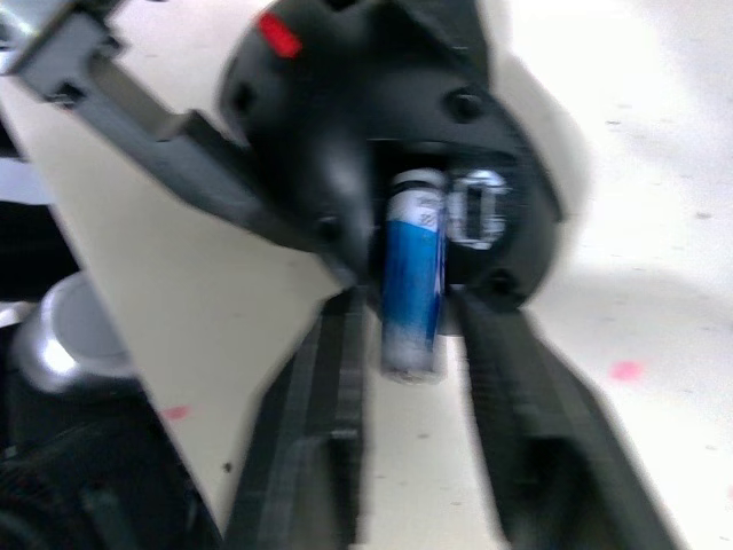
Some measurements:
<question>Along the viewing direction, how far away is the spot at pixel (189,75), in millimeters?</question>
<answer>The distance from the camera to the spot at pixel (189,75) is 145 mm.</answer>
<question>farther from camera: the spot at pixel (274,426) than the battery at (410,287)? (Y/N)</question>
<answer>N</answer>
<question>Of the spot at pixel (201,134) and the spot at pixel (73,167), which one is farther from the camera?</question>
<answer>Of the pair the spot at pixel (73,167) and the spot at pixel (201,134), the one farther out is the spot at pixel (73,167).</answer>
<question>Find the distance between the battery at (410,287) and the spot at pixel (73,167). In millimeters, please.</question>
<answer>The 3D distance between the battery at (410,287) and the spot at pixel (73,167) comes to 133 mm.</answer>
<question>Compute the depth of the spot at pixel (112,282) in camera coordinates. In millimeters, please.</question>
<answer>The spot at pixel (112,282) is at a depth of 149 mm.</answer>
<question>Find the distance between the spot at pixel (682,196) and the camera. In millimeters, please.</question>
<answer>The distance from the camera to the spot at pixel (682,196) comes out to 112 mm.</answer>
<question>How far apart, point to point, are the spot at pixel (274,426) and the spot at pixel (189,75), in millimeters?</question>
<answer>Between the spot at pixel (274,426) and the spot at pixel (189,75), the distance is 127 mm.</answer>
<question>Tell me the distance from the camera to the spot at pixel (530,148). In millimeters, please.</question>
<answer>The range from the camera to the spot at pixel (530,148) is 96 mm.</answer>
